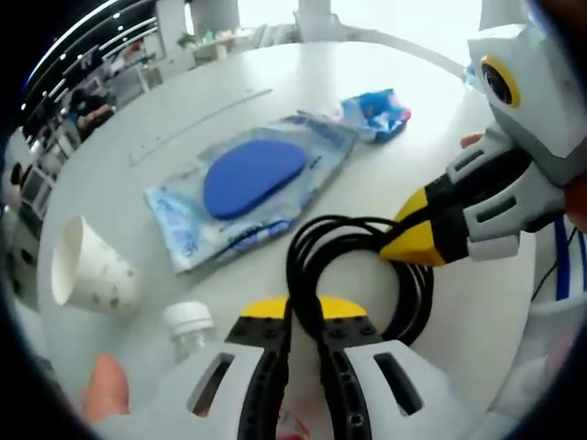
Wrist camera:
the blue snack packet at <376, 111> depth value = 238 mm
the spot at <363, 215> vs the white-capped bottle at <188, 321> nearer camera = The white-capped bottle at <188, 321>
camera range to the spot at <171, 73> = 1660 mm
farther from viewpoint the spot at <329, 175> vs the spot at <238, 208> = The spot at <329, 175>
distance between the white-capped bottle at <188, 321> and the blue snack packet at <376, 111> = 313 mm
